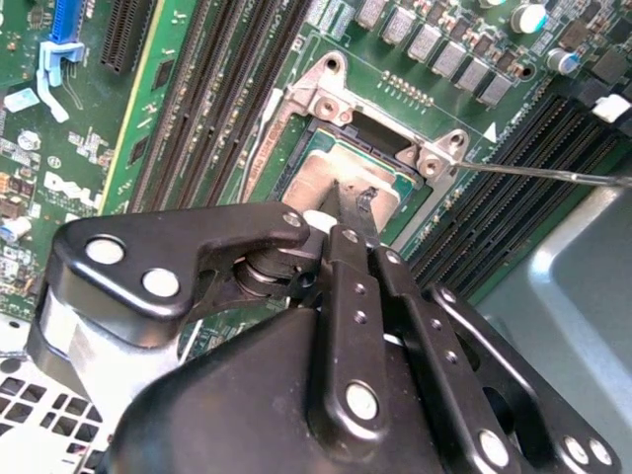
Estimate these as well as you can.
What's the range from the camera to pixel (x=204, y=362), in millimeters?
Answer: 61mm
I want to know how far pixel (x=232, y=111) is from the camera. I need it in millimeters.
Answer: 145mm
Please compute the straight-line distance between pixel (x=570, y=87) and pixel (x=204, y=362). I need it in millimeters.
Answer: 142mm
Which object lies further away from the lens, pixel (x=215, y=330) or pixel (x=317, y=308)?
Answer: pixel (x=215, y=330)
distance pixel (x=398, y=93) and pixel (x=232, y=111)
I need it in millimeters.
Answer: 62mm
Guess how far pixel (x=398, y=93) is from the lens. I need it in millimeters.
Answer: 143mm
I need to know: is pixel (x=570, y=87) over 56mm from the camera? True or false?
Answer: true
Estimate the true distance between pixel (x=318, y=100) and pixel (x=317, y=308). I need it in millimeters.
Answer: 80mm
